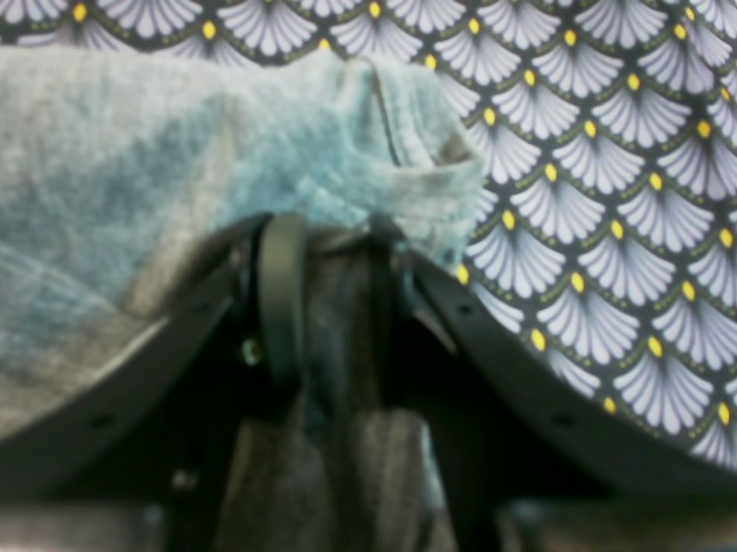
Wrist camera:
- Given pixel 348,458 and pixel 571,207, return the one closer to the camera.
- pixel 348,458
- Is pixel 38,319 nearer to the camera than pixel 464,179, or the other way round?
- pixel 38,319
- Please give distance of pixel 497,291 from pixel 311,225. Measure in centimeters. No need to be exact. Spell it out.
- seven centimetres
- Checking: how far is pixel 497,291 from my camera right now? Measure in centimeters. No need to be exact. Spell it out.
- fourteen centimetres
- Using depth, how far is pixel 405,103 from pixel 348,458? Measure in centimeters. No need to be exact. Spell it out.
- nine centimetres
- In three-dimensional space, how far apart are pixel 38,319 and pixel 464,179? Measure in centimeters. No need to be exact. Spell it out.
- eleven centimetres
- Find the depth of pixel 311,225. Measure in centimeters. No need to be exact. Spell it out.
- eleven centimetres
